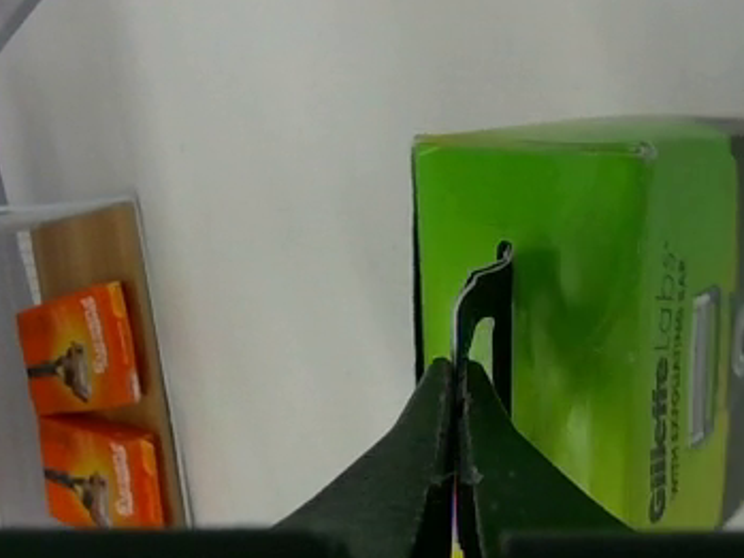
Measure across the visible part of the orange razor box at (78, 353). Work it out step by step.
True span ≈ 9.8 cm
Edges: (68, 297), (90, 410)
Span in the image = √((90 − 68)² + (410 − 297)²) = 115 px
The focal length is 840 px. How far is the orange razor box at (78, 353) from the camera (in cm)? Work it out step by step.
Depth = focal length × true span / span in the image = 840 × 9.8 / 115 = 71.6 cm
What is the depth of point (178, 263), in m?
0.657
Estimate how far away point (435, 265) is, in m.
0.171
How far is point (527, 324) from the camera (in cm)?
16.1
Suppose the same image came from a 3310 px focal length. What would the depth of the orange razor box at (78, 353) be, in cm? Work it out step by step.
Depth = focal length × true span / span in the image = 3310 × 9.8 / 115 = 282.1 cm
